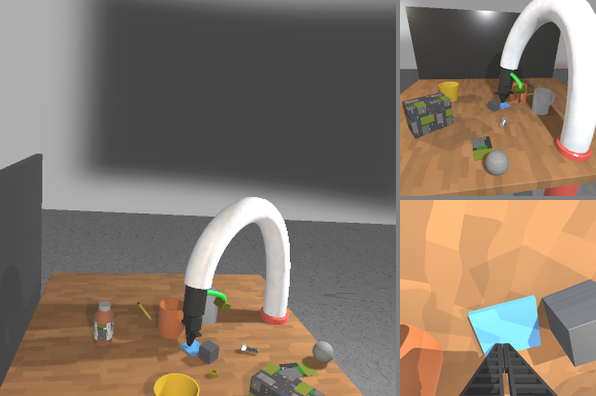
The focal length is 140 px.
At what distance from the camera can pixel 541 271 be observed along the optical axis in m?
0.101

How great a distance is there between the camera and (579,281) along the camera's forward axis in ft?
0.358

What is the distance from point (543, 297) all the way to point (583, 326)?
0.120 feet

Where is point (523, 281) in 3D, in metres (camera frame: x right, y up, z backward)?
(0.018, 0.012, -0.103)

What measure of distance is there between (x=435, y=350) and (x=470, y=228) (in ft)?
0.312

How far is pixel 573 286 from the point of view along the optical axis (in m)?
0.109

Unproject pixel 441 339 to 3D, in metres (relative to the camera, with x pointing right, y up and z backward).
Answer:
(-0.049, -0.035, -0.120)

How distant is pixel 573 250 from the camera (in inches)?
3.81

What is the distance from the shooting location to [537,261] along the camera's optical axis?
0.097 metres

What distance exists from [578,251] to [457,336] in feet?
0.362

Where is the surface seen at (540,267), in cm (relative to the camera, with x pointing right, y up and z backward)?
(2.9, 2.1, -9.9)

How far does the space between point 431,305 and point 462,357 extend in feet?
0.201

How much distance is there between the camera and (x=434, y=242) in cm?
8.3

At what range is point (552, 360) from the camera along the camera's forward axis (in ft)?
0.500

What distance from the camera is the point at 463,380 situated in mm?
152

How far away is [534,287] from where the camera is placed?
107mm

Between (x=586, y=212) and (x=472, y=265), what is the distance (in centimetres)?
7.4
